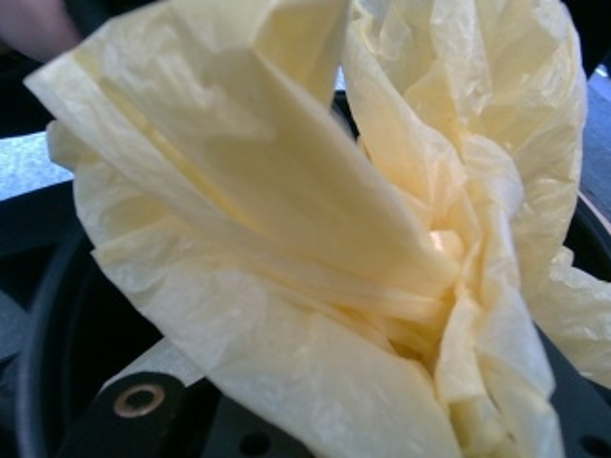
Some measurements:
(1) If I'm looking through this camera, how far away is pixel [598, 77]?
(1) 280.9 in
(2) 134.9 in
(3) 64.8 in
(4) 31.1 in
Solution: 3
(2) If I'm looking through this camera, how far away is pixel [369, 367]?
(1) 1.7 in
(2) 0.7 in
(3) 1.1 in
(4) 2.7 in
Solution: 4
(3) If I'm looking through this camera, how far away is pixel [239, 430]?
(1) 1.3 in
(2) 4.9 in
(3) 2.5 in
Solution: 3
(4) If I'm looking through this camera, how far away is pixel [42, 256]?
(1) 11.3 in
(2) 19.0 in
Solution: 2
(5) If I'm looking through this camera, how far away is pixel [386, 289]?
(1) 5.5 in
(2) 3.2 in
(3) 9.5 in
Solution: 2
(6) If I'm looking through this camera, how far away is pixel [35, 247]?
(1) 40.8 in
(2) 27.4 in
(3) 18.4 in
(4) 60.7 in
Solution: 3
